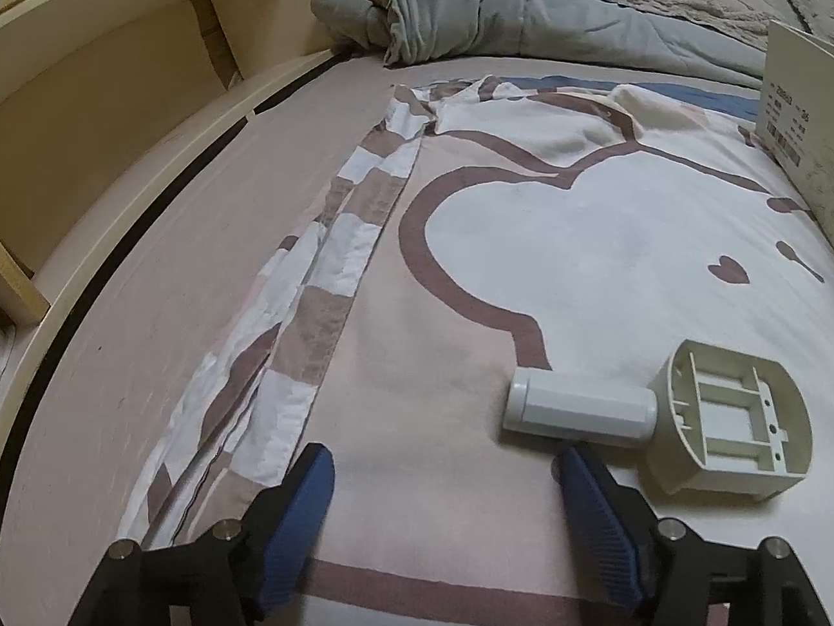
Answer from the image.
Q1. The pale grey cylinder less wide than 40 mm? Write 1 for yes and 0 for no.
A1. 1

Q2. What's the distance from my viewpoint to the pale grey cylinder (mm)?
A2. About 106 mm.

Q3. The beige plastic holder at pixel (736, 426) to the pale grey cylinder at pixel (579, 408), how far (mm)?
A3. About 60 mm.

